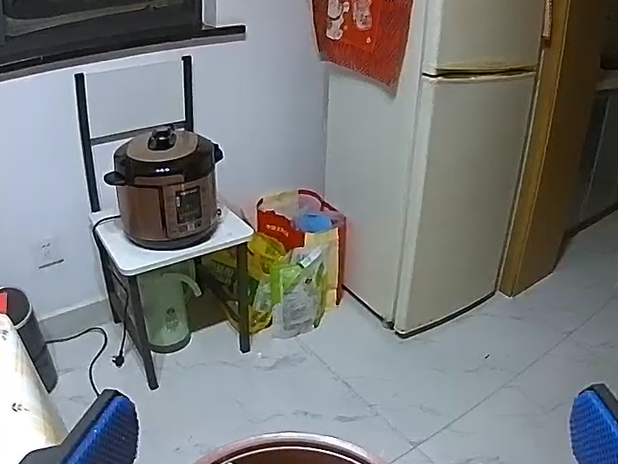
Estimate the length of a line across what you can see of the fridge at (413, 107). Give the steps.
True size: about 64.3 cm
Edge pixels: (328, 92), (527, 127)
Apparent size = sqrt((527 - 328)^2 + (127 - 92)^2) = 202 px
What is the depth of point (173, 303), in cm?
156.9
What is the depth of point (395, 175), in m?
1.552
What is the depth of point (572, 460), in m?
1.316
